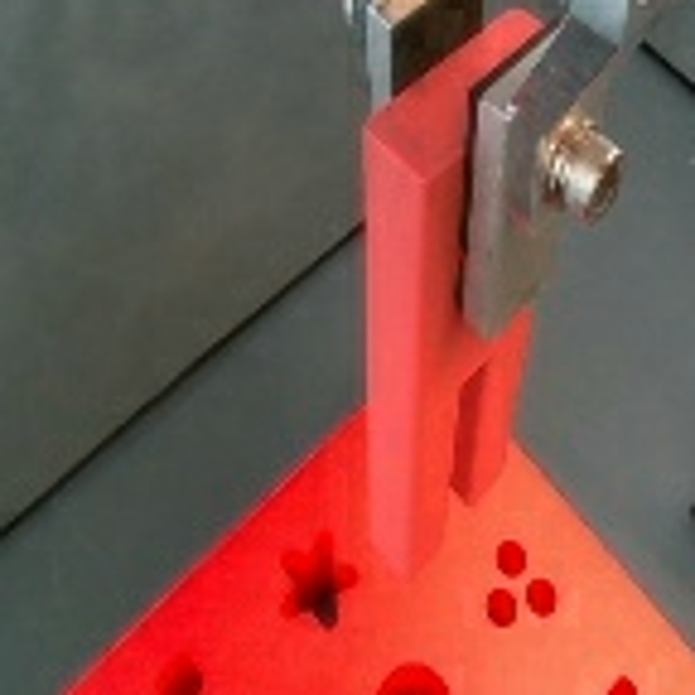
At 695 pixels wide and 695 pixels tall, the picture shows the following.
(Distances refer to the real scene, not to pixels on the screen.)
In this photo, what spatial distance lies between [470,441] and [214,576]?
0.200 m

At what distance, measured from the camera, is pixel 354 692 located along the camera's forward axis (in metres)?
0.331

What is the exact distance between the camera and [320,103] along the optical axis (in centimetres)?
50.4

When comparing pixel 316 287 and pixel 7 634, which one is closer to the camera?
pixel 7 634

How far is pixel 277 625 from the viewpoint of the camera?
1.137 feet

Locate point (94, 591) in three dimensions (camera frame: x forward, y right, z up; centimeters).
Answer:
(40.9, -13.4, -9.8)

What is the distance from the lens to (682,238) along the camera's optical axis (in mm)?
516

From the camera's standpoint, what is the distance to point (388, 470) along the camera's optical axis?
6.76 inches

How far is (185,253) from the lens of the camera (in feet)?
1.535

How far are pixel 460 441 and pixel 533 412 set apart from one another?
0.274 m

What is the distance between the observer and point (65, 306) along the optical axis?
0.440 m

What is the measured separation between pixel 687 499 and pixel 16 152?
0.410 meters

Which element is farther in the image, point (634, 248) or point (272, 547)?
point (634, 248)

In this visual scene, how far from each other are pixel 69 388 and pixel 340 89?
0.223 meters

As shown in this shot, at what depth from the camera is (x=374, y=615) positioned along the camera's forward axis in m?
0.347

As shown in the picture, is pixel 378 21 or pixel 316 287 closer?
pixel 378 21

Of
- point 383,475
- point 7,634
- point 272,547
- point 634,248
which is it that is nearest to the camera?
point 383,475

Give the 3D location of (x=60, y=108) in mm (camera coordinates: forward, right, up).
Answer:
(447, -162, 101)

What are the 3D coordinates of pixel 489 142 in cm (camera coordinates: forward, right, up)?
(11.4, 2.2, 2.3)

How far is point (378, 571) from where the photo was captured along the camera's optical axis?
35.6 centimetres

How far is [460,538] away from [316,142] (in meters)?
0.232

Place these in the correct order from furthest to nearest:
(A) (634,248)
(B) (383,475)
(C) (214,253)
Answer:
(A) (634,248), (C) (214,253), (B) (383,475)

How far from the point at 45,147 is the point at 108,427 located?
123 mm
